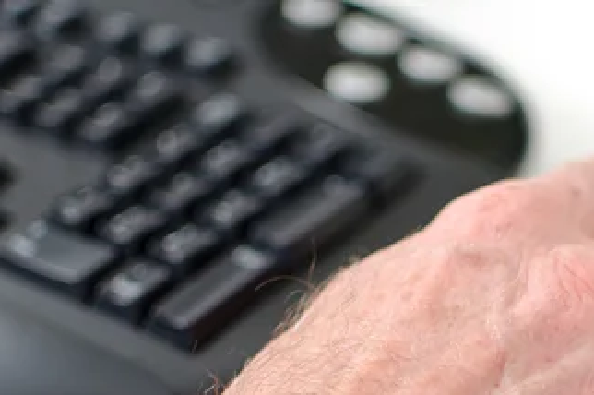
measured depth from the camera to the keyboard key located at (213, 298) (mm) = 500
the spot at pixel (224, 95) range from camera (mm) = 567
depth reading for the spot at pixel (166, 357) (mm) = 495
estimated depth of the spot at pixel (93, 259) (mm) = 508
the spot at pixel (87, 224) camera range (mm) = 517
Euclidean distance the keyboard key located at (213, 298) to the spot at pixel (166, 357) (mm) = 19
